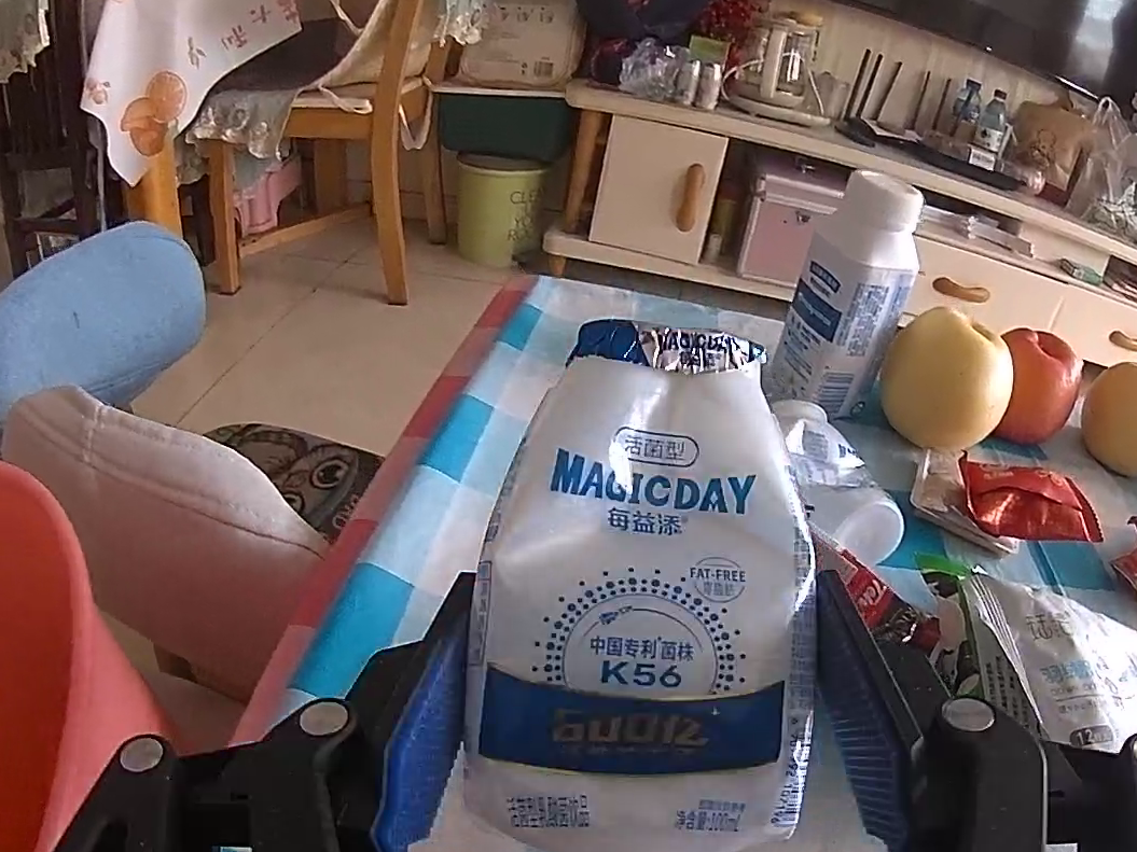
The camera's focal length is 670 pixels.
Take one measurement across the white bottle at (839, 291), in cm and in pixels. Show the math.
Physical size ≈ 5.5 cm
Opposite edges: (801, 278), (900, 312)
Apparent size = √((900 - 801)² + (312 - 278)²) = 105 px
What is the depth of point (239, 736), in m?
0.157
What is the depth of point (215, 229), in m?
1.147
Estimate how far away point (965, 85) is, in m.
1.394
